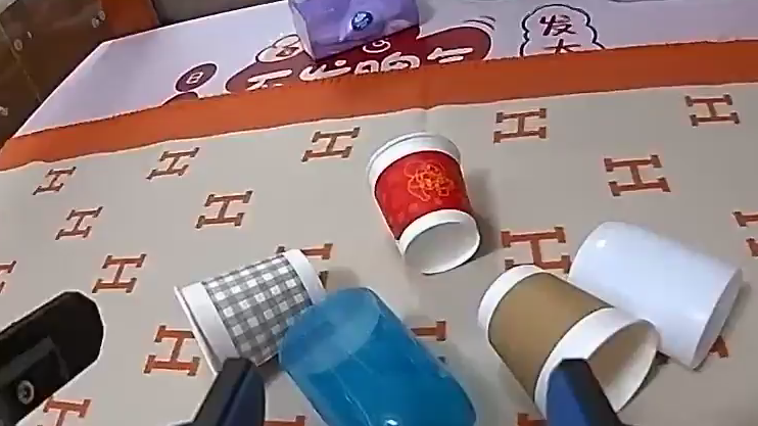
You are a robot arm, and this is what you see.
For the red paper cup at (416, 180) to have a larger x coordinate than the white cup at (644, 272), which way must the x-axis increase across the image: right or left?

left

With a gradient filter shading the upper part of the frame, which of the brown paper cup at (541, 323) or the red paper cup at (416, 180) receives heavier shading?

the red paper cup

Scanning the photo from the right edge inward, does the red paper cup at (416, 180) show up earlier than the brown paper cup at (541, 323)?

no

Suppose the planner flips the frame vertically. Which side, right or left, holds the brown paper cup at (541, 323)?

right

A graduated filter darkens the photo progressively toward its top edge. Which of the red paper cup at (416, 180) or the white cup at (644, 272) gets darkened more?

the red paper cup

